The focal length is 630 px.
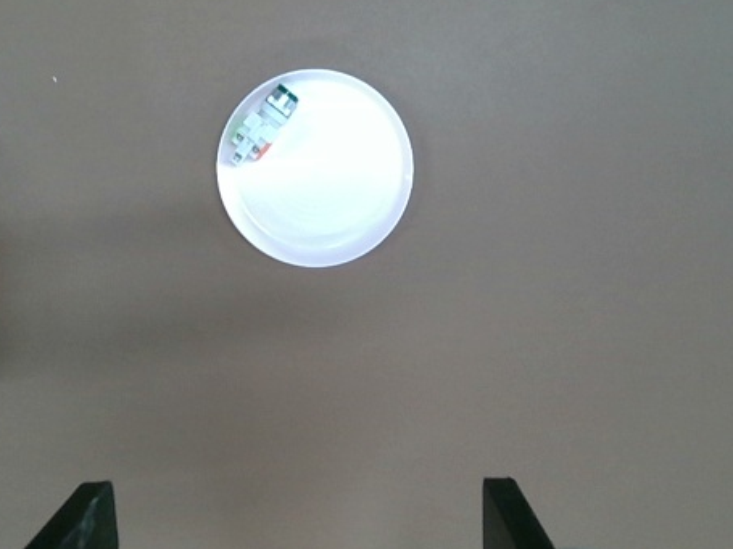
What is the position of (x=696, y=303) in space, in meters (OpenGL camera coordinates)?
(0.343, -0.030, -0.659)

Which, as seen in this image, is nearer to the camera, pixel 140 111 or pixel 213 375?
pixel 140 111

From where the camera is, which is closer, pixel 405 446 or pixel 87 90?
pixel 87 90

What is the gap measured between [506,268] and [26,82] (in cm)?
49.6

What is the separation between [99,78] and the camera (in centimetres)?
56.8

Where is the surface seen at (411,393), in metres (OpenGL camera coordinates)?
(0.047, -0.126, -0.663)

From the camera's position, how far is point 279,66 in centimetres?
57.7

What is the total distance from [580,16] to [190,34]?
0.363 metres

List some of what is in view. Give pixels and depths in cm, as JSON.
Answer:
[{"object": "pink plate", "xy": [337, 190], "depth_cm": 60.4}]

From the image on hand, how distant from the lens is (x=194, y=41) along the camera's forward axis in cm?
56.6

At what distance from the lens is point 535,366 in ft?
2.180

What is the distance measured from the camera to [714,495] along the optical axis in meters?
0.716

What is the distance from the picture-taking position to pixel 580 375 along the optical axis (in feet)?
2.199

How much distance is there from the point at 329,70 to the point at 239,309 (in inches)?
9.90

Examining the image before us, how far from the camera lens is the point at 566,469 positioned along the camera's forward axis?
2.282 feet

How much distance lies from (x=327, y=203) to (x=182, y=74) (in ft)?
0.596

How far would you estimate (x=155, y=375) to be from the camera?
0.640m
